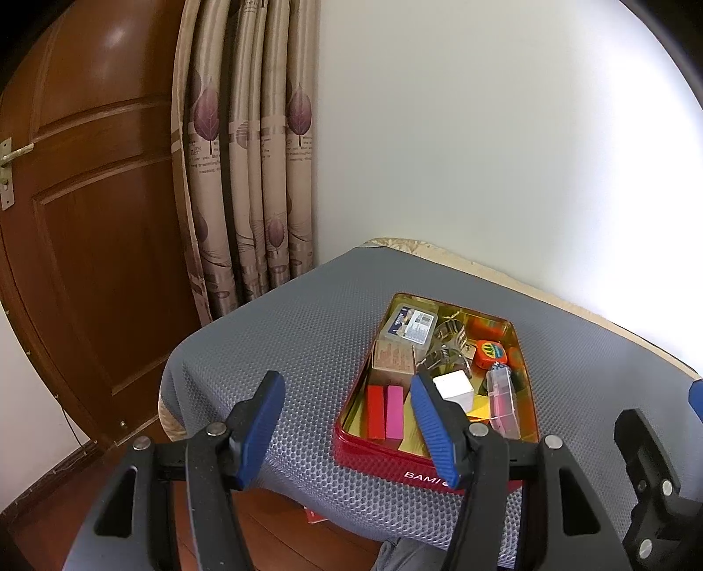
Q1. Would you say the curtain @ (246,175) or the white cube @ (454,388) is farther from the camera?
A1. the curtain

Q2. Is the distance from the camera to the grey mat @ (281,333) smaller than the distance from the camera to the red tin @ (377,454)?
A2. no

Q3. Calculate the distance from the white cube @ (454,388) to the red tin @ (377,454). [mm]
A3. roughly 96 mm

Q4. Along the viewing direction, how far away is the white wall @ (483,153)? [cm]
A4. roughly 48.9 cm

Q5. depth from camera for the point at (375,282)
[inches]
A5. roughly 20.3 in

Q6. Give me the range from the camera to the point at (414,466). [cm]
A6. roughly 17.2 cm

